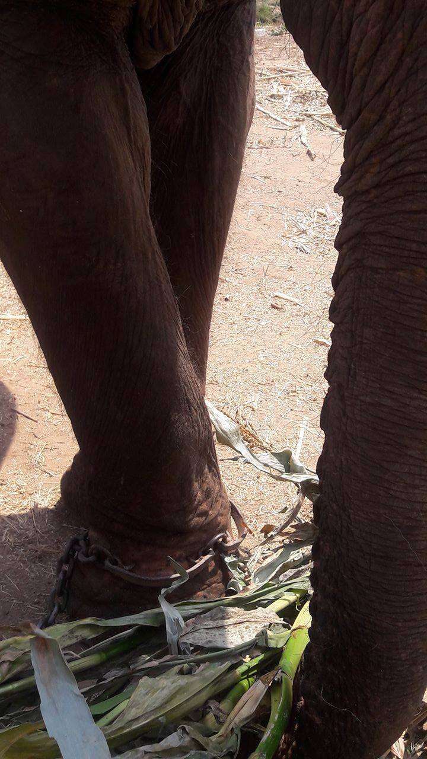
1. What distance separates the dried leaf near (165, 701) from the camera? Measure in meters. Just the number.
2.27
